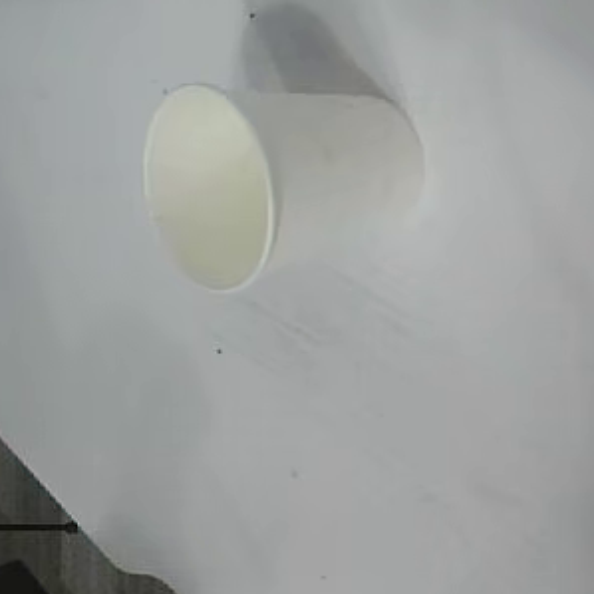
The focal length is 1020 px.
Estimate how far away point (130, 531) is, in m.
0.511
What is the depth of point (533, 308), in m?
0.320
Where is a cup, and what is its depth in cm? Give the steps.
Position in the image: (219, 142)
Edge pixels: (151, 216), (391, 105)
Apparent size = sqrt((391 - 151)^2 + (216 - 105)^2) = 264 px
Physical size: about 9.0 cm
Depth = focal length * physical size / apparent size = 1020 * 9.0 / 264 = 34.8 cm
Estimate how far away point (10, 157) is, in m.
0.574
